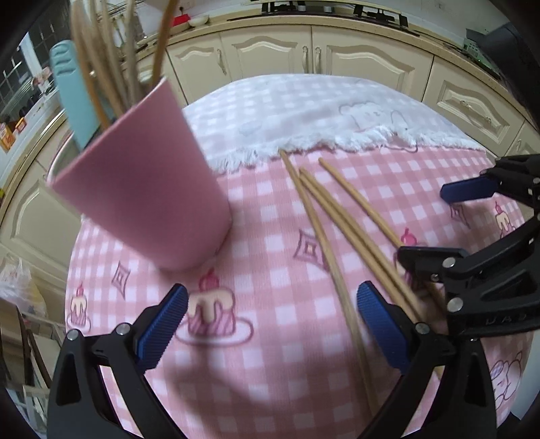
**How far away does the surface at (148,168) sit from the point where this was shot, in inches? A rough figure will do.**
3 inches or so.

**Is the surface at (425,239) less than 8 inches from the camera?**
yes

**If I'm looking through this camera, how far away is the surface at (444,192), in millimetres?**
Roughly 136 millimetres.

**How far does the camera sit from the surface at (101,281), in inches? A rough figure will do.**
It's roughly 6 inches from the lens.

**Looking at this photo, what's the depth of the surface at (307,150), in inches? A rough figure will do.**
Maybe 7 inches.

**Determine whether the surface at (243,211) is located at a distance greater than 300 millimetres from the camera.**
no

